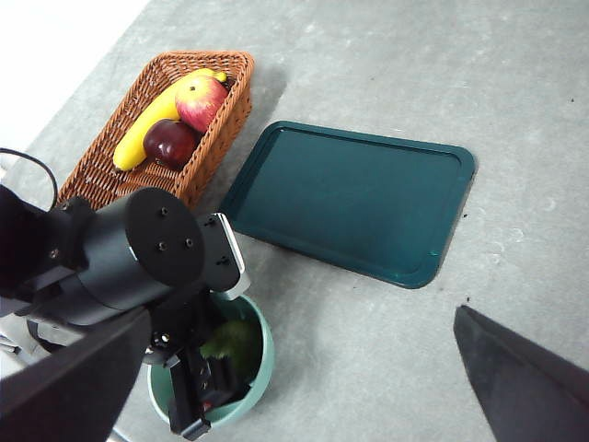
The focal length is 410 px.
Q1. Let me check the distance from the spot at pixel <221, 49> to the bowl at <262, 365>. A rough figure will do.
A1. The actual distance between the spot at pixel <221, 49> and the bowl at <262, 365> is close to 544 millimeters.

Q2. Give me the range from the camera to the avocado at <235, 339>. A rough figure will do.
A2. From the lens, the avocado at <235, 339> is about 354 millimeters away.

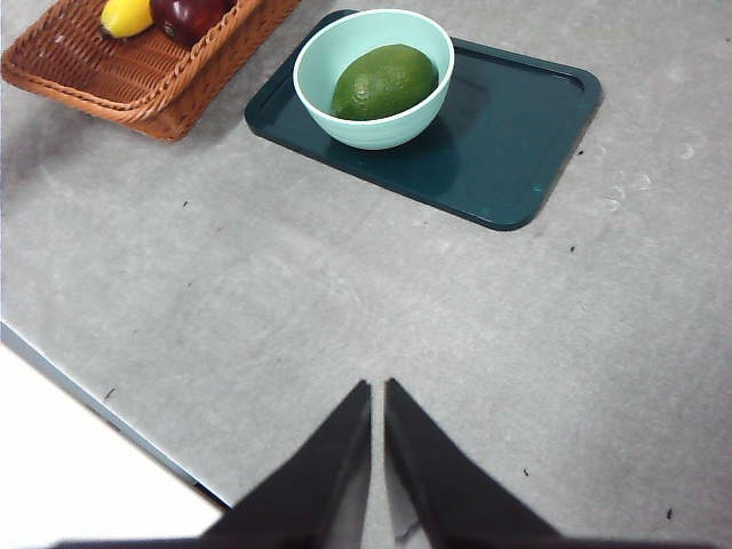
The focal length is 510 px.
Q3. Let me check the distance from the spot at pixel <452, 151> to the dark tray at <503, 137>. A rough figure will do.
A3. The actual distance between the spot at pixel <452, 151> and the dark tray at <503, 137> is close to 41 millimeters.

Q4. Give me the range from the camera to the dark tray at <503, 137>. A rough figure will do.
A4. From the lens, the dark tray at <503, 137> is about 402 millimeters away.

